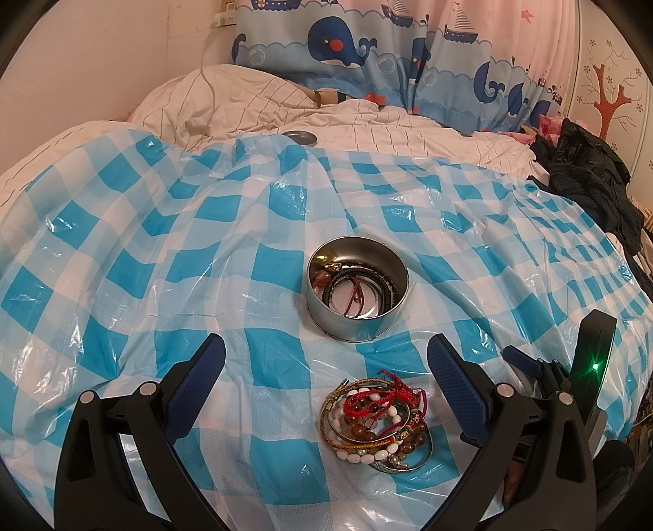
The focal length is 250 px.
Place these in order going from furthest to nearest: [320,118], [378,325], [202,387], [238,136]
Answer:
[320,118] → [238,136] → [378,325] → [202,387]

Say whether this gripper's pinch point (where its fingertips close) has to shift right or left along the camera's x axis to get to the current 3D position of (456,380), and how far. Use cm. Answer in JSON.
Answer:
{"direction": "right", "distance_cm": 5.1}

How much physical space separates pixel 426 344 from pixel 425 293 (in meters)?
0.07

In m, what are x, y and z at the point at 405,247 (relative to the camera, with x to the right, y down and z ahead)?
(0.103, -0.022, 0.312)

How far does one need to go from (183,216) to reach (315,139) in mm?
457

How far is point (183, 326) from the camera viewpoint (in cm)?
20.7

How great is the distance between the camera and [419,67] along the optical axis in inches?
29.99

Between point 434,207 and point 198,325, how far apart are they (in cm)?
40.8

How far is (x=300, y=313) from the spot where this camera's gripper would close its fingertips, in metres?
0.12

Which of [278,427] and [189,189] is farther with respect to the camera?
[189,189]

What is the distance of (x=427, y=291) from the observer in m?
0.28

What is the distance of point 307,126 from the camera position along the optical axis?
712 millimetres

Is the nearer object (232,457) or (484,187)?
(232,457)

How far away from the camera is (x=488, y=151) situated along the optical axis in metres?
0.73

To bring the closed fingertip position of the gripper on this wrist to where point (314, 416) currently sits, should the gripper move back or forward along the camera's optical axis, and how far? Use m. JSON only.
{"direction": "forward", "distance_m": 0.049}

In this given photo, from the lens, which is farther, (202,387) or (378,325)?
(378,325)

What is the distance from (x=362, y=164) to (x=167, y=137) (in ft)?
1.69

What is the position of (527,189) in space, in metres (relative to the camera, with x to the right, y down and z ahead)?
(0.698, -0.261, 0.627)

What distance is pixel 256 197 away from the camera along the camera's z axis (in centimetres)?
33.9

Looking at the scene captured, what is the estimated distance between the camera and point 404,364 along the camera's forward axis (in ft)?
0.71

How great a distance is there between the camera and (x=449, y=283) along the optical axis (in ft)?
0.90

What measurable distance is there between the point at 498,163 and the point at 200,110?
3.286 feet

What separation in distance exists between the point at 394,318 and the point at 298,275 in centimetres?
11.5

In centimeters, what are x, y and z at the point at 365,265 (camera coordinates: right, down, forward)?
(4.6, 0.1, 28.4)

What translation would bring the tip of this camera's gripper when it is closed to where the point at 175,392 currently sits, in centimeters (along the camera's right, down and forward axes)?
(-5.0, 0.8, -6.6)

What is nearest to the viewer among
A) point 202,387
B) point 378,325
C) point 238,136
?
point 202,387

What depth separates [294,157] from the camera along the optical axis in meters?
0.39
